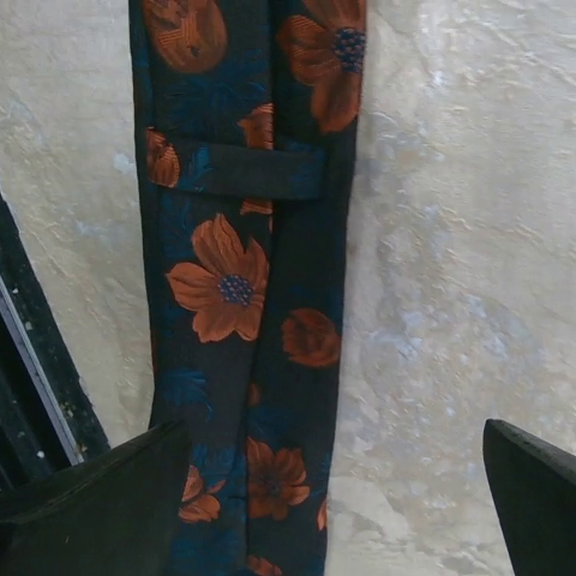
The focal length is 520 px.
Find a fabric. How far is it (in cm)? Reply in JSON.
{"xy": [247, 66], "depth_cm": 13.0}
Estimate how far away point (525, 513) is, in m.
0.109
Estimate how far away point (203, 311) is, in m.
0.166
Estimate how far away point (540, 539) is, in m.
0.101
